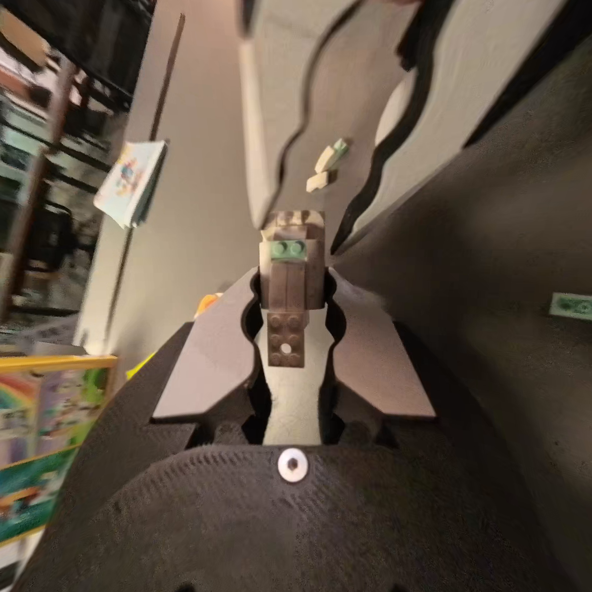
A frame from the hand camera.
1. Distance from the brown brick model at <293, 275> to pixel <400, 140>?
0.063 m
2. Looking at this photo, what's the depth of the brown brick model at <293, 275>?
0.109 m
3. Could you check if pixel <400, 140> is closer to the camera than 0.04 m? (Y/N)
N
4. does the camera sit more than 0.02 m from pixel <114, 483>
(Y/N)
Y
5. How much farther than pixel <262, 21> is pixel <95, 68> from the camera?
1.329 m
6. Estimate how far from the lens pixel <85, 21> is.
1.314 m
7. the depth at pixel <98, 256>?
0.472 m
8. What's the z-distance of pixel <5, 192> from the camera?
4.584 m
